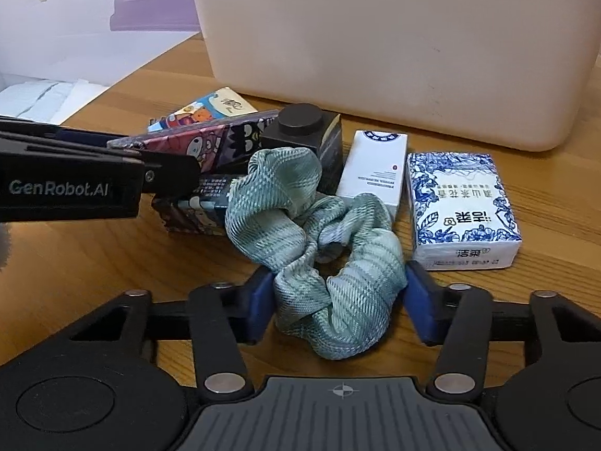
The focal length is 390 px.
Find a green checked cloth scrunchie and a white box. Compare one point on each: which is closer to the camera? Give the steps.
Green checked cloth scrunchie: at (285, 226), depth ≈ 13.2 cm
White box: at (375, 165), depth ≈ 21.0 cm
Depths: 13.2 < 21.0
Closer: green checked cloth scrunchie
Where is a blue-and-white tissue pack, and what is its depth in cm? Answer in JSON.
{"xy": [465, 226], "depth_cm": 16.5}
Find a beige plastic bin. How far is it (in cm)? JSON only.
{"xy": [470, 35], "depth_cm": 18.9}
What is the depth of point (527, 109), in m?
0.21
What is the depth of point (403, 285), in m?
0.13
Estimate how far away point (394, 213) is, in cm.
19.0
